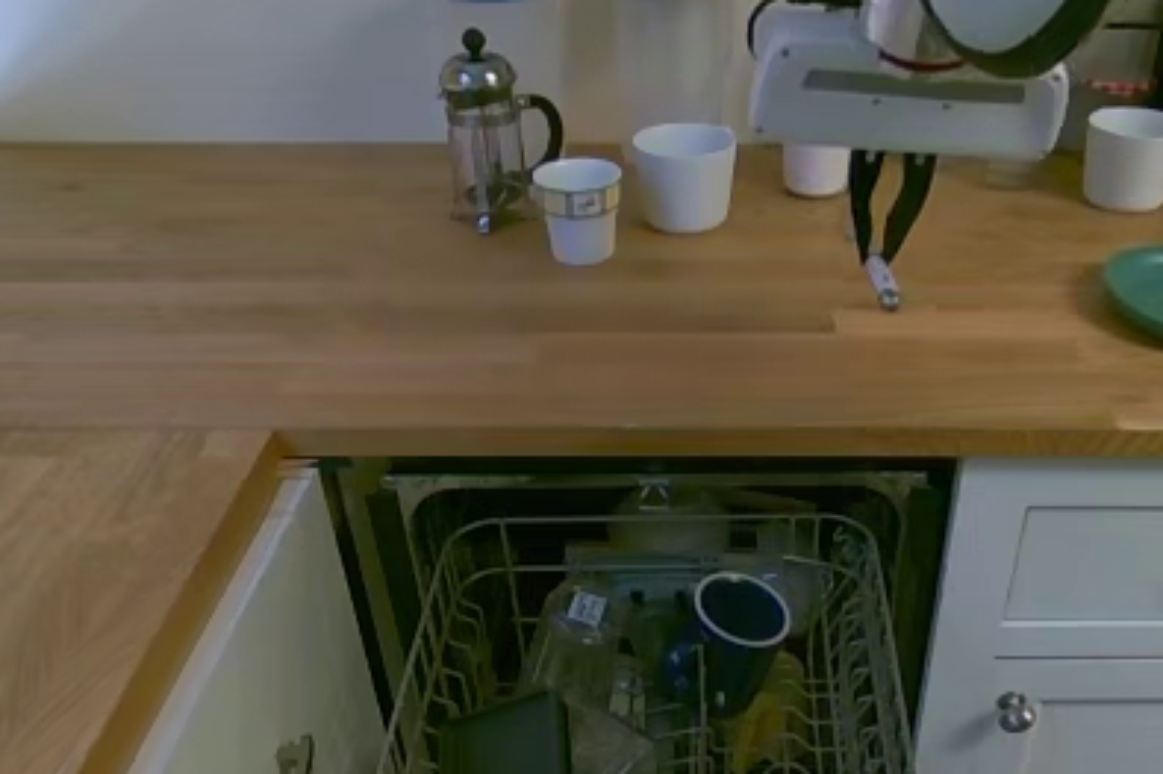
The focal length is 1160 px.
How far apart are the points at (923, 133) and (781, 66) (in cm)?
10.5
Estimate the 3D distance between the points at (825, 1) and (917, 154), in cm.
12.1
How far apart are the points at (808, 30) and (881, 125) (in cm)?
7.8
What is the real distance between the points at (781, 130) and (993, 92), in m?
0.136
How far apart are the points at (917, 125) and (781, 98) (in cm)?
9.0
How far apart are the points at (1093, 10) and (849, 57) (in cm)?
21.2
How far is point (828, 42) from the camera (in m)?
0.711
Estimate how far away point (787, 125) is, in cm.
75.5
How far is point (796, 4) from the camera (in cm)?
70.5
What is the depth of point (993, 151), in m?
0.765
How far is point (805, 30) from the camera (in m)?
0.713
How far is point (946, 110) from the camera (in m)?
0.743
